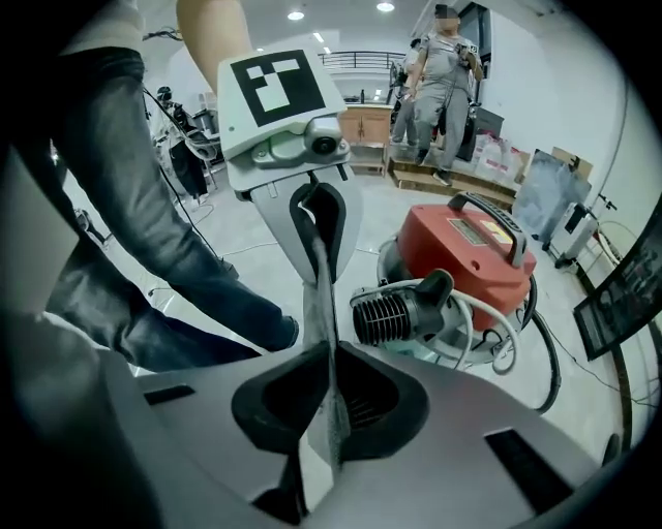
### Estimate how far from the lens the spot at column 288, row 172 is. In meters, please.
0.113

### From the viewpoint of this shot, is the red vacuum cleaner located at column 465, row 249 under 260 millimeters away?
yes

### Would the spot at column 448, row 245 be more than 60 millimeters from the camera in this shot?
yes

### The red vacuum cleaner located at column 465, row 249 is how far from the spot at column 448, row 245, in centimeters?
2.4

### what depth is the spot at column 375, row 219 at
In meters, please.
1.026

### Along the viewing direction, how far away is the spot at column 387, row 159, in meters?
1.521

